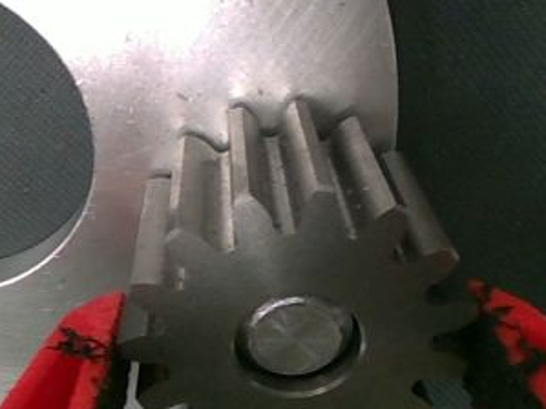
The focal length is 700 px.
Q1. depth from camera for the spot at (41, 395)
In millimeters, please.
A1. 73

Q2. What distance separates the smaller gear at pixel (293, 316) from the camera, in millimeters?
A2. 83

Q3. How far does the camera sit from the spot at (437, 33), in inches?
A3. 4.1

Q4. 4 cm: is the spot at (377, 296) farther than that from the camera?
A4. yes

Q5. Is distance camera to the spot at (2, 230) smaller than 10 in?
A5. yes

